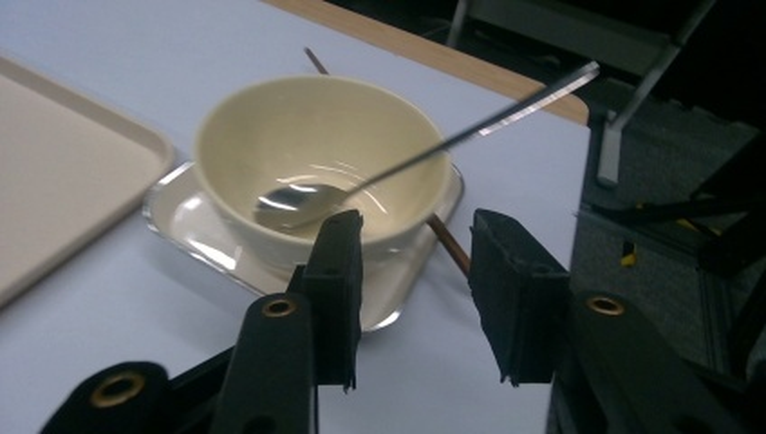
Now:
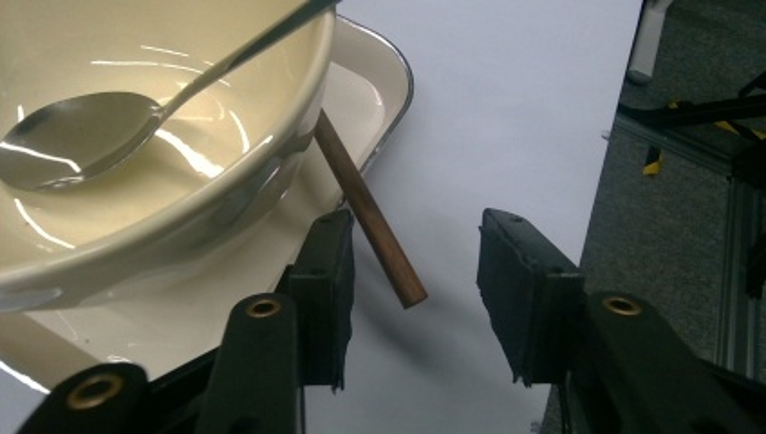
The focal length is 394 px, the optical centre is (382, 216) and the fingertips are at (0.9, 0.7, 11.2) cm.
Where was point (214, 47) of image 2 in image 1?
[370, 167]
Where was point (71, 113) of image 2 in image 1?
[295, 190]
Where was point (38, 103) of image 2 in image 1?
[284, 182]
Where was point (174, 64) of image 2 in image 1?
[348, 172]
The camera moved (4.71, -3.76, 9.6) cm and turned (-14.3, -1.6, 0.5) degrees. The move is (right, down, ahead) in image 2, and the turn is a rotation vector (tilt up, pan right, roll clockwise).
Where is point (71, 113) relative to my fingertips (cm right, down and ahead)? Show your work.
Match in image 1: (295, 190)
Lens distortion: small
With the camera's turn undone = (295, 190) rotated by (14.3, 1.6, -0.5) degrees = (302, 89)
Disparity in x = 302 − 71 = 231 px
Pixels from centre = 302 − 382 = -80 px
Depth = (focal length × move right − pixels from centre × move ahead) ÷ disparity = (394 × 4.71 − (-80) × 9.6) ÷ 231 = (1855.74 − (-768)) ÷ 231 = 2623.74 ÷ 231 = 11.4 cm
Right of the camera = (x − centre x) × depth ÷ focal length = (71 − 382) × 11.4 ÷ 394 = -9.0 cm
Down from the camera = (y − centre y) × depth ÷ focal length = (113 − 216) × 11.4 ÷ 394 = -3.0 cm
From the fingertips = (right, down, depth) − fingertips = (-9.0, -3.0, 11.4) − (0.9, 0.7, 11.2) = (-9.9, -3.7, 0.2) cm
Is that point where the fingertips would close? no
